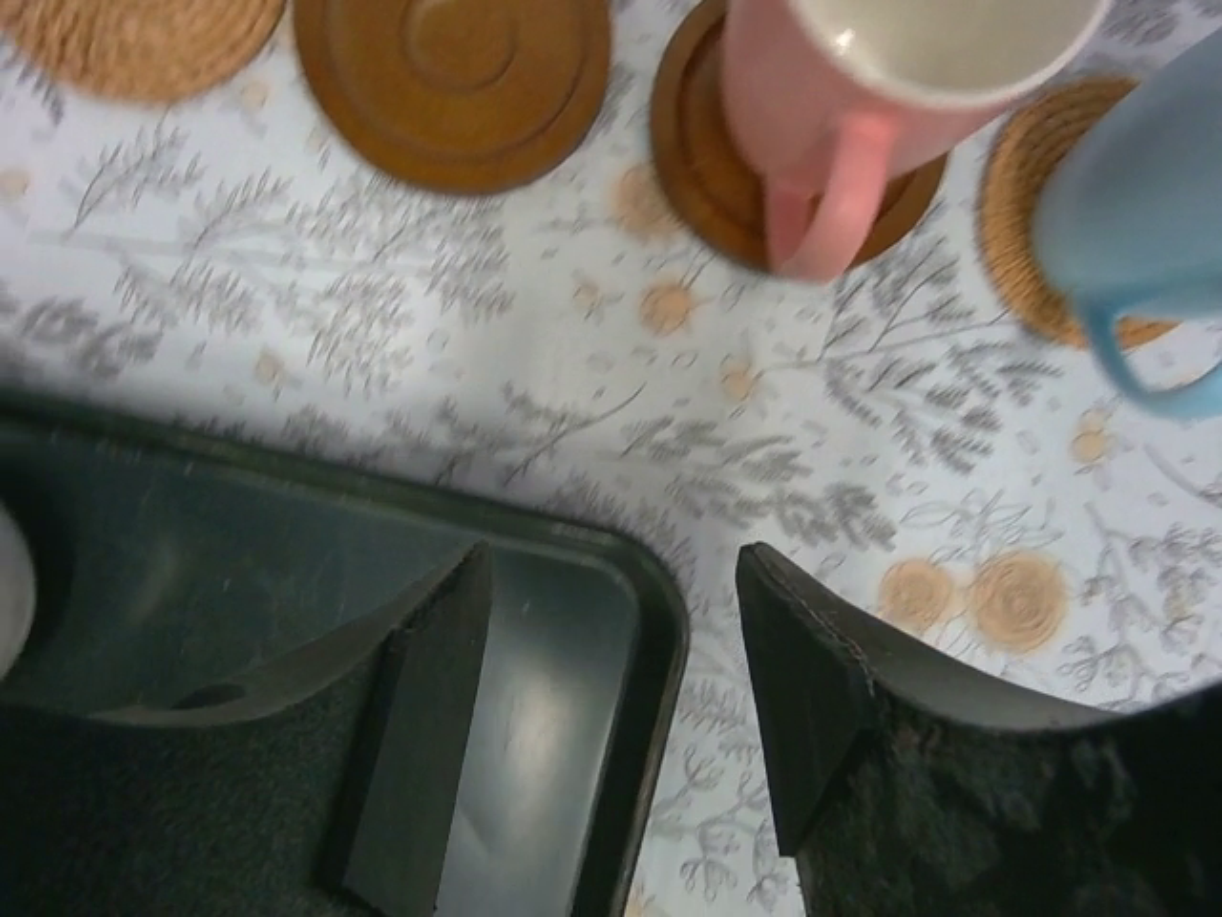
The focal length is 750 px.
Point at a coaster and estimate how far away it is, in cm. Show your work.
Pixel: (464, 96)
Edges: (316, 96), (602, 96)
Size in the image = 602 − 316 = 286 px
True size ≈ 9.8 cm
Distance from the camera = focal length × true size ÷ size in the image = 750 × 9.8 ÷ 286 = 25.7 cm
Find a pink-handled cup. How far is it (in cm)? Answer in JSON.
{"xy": [846, 94], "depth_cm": 17.0}
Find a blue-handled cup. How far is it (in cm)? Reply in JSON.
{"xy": [1127, 230], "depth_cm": 21.6}
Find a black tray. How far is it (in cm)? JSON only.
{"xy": [197, 554], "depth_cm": 26.7}
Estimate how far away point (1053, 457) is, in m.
0.284
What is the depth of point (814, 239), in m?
0.181
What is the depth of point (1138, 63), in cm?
28.0
